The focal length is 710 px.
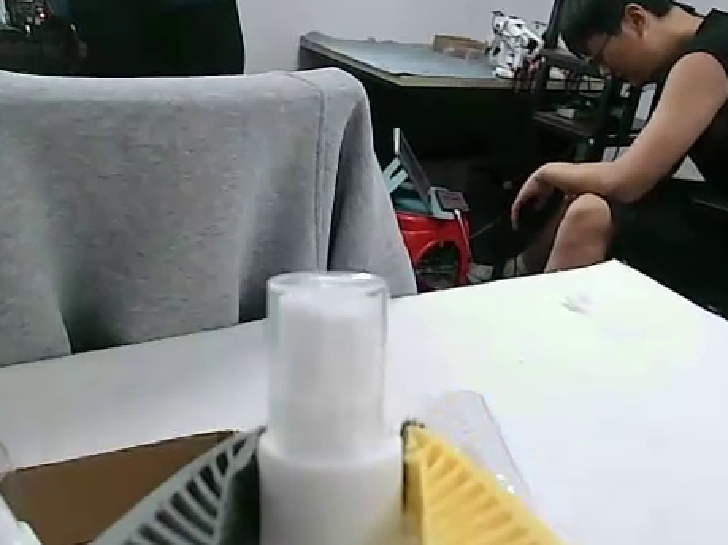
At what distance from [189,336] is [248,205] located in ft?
0.377

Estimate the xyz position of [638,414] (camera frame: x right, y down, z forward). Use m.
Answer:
(0.201, 0.104, 0.529)

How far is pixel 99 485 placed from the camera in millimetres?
362

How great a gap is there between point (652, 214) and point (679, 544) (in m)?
1.054

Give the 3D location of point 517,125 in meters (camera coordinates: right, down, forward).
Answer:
(0.468, -0.446, 2.212)

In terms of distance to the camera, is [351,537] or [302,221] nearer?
[351,537]

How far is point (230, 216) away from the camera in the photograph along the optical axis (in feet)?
1.815

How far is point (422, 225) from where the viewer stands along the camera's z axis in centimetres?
168.6

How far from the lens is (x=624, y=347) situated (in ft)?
2.003

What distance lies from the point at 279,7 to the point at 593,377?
210.2 centimetres

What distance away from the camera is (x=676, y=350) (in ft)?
2.019

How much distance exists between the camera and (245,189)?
21.52 inches

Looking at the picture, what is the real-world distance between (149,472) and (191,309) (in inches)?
8.71

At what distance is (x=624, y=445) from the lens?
1.620ft

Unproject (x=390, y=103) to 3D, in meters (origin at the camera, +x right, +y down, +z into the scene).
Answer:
(0.078, -0.492, 2.109)

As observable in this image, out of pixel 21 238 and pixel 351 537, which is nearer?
pixel 351 537

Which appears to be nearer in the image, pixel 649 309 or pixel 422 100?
pixel 649 309

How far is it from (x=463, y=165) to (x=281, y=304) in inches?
85.21

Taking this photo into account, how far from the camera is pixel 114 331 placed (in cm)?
55.5

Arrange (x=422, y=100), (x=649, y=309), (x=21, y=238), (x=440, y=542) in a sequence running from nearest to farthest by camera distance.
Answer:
1. (x=440, y=542)
2. (x=21, y=238)
3. (x=649, y=309)
4. (x=422, y=100)

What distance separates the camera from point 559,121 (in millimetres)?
1922

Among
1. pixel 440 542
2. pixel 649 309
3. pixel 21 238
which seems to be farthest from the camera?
pixel 649 309

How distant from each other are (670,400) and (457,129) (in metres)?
1.761
